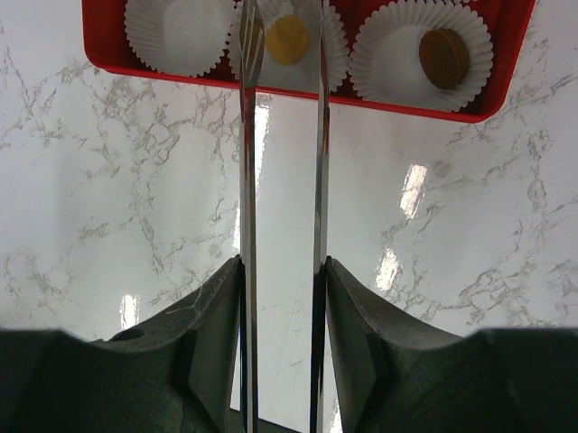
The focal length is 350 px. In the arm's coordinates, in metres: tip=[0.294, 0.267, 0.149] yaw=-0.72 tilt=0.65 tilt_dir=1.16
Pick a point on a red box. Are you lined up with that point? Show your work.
Red box: at (507, 17)
Spot straight below the gripper: (322, 202)
Offset right in the image: about 0.104 m
Offset up in the image: about 0.115 m
Image right, in the arm's axes = (cos(yaw), sin(yaw)) = (cos(-0.72), sin(-0.72)) = (0.752, -0.659)
Image up, in the arm's axes = (-sin(yaw), cos(yaw)) = (0.659, 0.752)
Move = offset right * image right + offset up * image up = 0.104 * (0.752, -0.659) + 0.115 * (0.659, 0.752) = (0.154, 0.018) m
Goal = tip + move = (0.294, 0.267) + (0.154, 0.018) = (0.448, 0.285) m
Length of the move = sqrt(0.154^2 + 0.018^2) = 0.155 m
Lined up (within 0.02 m)? 0.155 >= 0.02, so no
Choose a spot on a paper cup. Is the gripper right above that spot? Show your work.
Paper cup: at (386, 69)
Spot straight below the gripper: (322, 202)
Offset right in the image: about 0.042 m
Offset up in the image: about 0.094 m
Image right, in the arm's axes = (cos(yaw), sin(yaw)) = (cos(-0.72), sin(-0.72)) = (0.752, -0.659)
Image up, in the arm's axes = (-sin(yaw), cos(yaw)) = (0.659, 0.752)
Move = offset right * image right + offset up * image up = 0.042 * (0.752, -0.659) + 0.094 * (0.659, 0.752) = (0.094, 0.043) m
Goal = tip + move = (0.294, 0.267) + (0.094, 0.043) = (0.388, 0.310) m
Length of the move = sqrt(0.094^2 + 0.043^2) = 0.103 m
Lined up (within 0.02 m)? 0.103 >= 0.02, so no
